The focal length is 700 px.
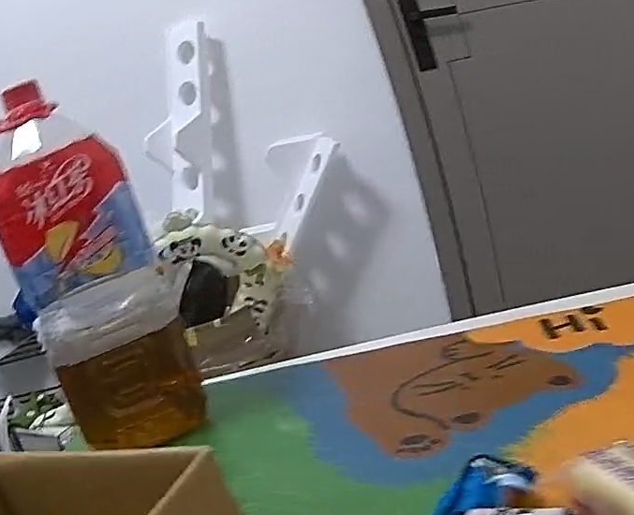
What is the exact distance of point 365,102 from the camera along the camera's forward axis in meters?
1.892

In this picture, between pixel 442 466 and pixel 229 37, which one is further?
pixel 229 37

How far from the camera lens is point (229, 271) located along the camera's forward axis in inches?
67.87

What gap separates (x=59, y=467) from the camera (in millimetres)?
313

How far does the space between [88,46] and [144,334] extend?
65.00 inches

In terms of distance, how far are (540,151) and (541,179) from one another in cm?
7.9

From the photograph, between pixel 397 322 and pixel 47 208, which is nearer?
pixel 47 208

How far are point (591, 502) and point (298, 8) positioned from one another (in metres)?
1.735

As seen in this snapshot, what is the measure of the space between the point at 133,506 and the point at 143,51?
5.905ft

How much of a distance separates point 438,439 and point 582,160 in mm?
1641

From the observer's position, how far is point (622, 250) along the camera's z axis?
75.63 inches

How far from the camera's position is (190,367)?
529 millimetres

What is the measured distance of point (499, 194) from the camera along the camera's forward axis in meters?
1.924

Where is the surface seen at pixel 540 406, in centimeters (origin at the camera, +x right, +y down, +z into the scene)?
(14.6, 8.9, 42.8)

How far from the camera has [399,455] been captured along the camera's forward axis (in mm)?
418

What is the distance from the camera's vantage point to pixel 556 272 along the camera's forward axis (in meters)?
1.964

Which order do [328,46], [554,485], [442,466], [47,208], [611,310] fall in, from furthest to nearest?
[328,46] → [611,310] → [47,208] → [442,466] → [554,485]

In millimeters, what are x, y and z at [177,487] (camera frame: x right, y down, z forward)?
(-51, 84, 245)

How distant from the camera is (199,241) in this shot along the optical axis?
5.485 ft

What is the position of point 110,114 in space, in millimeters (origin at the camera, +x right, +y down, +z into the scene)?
(-584, -432, 1963)

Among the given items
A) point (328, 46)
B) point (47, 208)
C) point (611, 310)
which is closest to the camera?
point (47, 208)

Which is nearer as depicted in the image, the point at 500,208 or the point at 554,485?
the point at 554,485

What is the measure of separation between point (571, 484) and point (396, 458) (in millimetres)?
129
